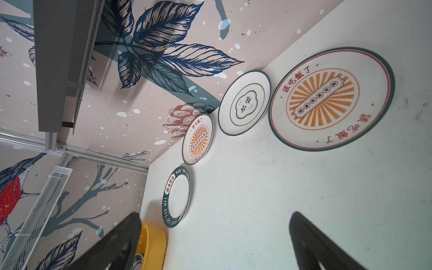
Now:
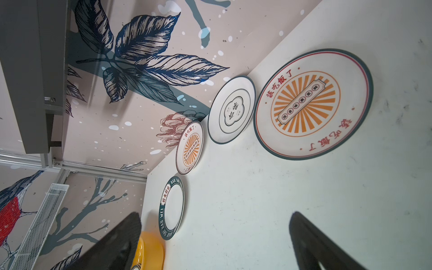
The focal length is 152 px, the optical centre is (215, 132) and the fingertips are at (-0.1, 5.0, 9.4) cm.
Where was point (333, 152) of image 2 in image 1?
[351, 144]
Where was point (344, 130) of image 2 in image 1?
[362, 124]
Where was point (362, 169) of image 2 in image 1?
[379, 161]
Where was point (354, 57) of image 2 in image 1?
[376, 55]
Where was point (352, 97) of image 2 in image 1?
[372, 93]
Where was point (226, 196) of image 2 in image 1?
[237, 186]
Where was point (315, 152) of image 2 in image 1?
[332, 144]
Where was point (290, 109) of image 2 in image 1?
[307, 103]
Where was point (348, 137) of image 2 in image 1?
[367, 131]
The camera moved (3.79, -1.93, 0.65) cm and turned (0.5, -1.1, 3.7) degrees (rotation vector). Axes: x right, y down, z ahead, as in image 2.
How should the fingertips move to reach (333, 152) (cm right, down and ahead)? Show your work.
Match in image 1: (351, 144)
Lens distortion: small
Without the rotation = (351, 144) rotated by (-0.5, 1.1, -3.7) degrees = (357, 136)
Shift in x = 357 - 333 = 24 px
Pixels from centre = 357 - 215 = 142 px
Depth = (focal length * move right - pixels from centre * move ahead) / shift = (152 * 3.79 - 142 * 0.65) / 24 = (576.08 - 92.3) / 24 = 483.78 / 24 = 20.2 cm
Right of the camera ~ 15.8 cm
Down from the camera ~ 2.4 cm
From the fingertips = (right, down, depth) - fingertips = (15.8, 2.4, 20.2) - (-0.1, 5.0, 9.4) = (15.9, -2.6, 10.8) cm
Between the fingers? no
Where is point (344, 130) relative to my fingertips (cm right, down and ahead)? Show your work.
Match in image 1: (362, 124)
Lens distortion: small
Without the rotation = (362, 124) rotated by (-0.5, 1.1, -3.7) degrees = (367, 115)
Shift in x = 367 - 344 = 23 px
Pixels from centre = 367 - 215 = 152 px
Depth = (focal length * move right - pixels from centre * move ahead) / shift = (152 * 3.79 - 152 * 0.65) / 23 = (576.08 - 98.8) / 23 = 477.28 / 23 = 20.8 cm
Right of the camera = (x - centre x) * depth / focal length = (344 - 215) * 20.8 / 152 = 17.7 cm
Down from the camera = (y - centre y) * depth / focal length = (130 - 132) * 20.8 / 152 = -0.3 cm
From the fingertips = (right, down, depth) - fingertips = (17.7, -0.3, 20.8) - (-0.1, 5.0, 9.4) = (17.8, -5.3, 11.4) cm
Between the fingers? no
